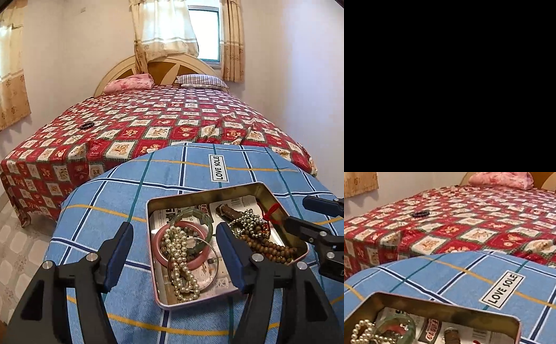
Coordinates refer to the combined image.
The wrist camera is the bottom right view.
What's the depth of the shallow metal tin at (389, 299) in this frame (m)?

0.260 m

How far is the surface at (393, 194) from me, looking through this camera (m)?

2.345 m

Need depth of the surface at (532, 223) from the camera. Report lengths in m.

0.689 m

